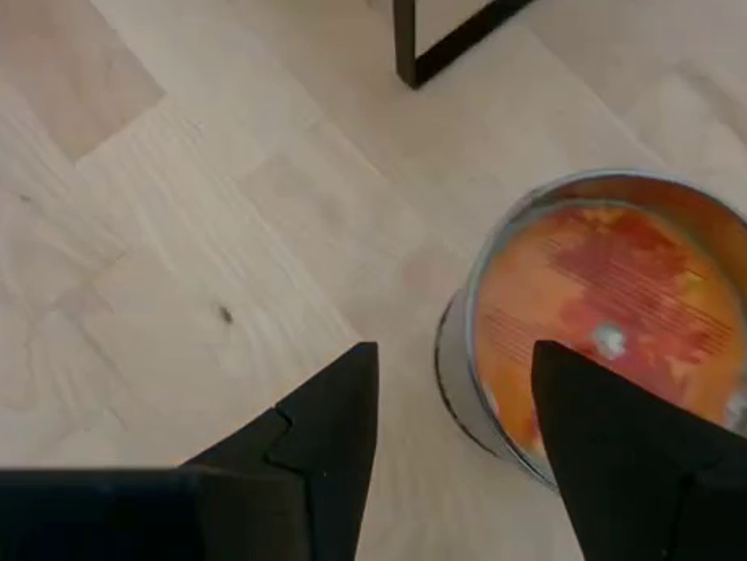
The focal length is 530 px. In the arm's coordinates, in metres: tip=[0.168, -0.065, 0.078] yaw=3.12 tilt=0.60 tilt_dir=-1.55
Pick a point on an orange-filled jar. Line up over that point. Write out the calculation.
Orange-filled jar: at (621, 328)
Where the gripper would land: (439, 384)
Offset right in the image ≈ 0.046 m
Offset up in the image ≈ 0.012 m
Image right, in the arm's axes = (cos(yaw), sin(yaw)) = (cos(3.12), sin(3.12)) = (-1.000, 0.022)
Image up, in the arm's axes = (-sin(yaw), cos(yaw)) = (-0.022, -1.000)
Move = offset right × image right + offset up × image up = 0.046 × (-1.000, 0.022) + 0.012 × (-0.022, -1.000) = (-0.046, -0.011) m
Goal = tip + move = (0.168, -0.065) + (-0.046, -0.011) = (0.122, -0.076) m
Length of the move = √((-0.046)² + (-0.011)²) = 0.047 m
Lined up already (within 0.02 m)? 0.047 ≥ 0.02, so no
